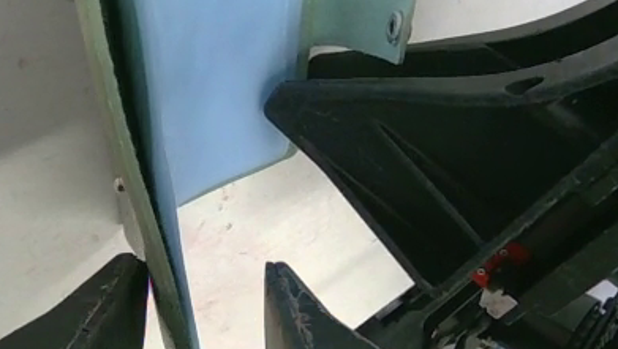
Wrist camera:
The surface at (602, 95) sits 17.5 centimeters from the camera.
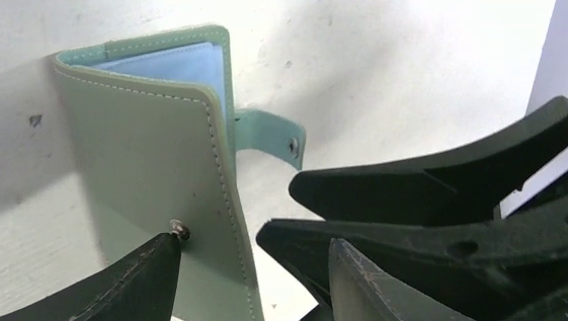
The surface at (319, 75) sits 26.4 centimeters from the camera.
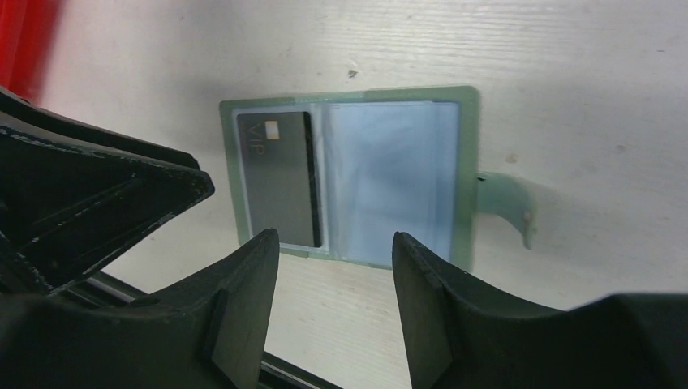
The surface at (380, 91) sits 18.9 centimeters from the camera.
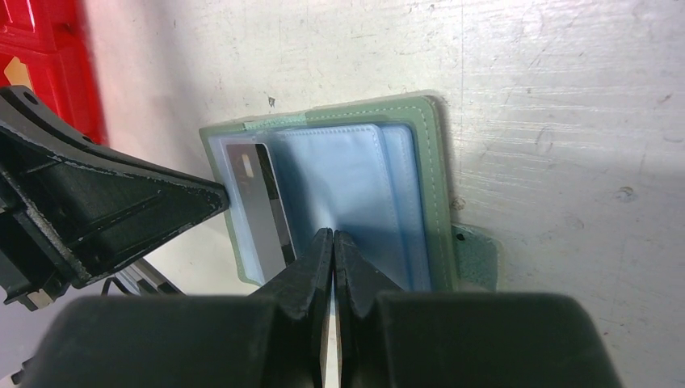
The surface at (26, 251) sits 16.4 centimeters from the camera.
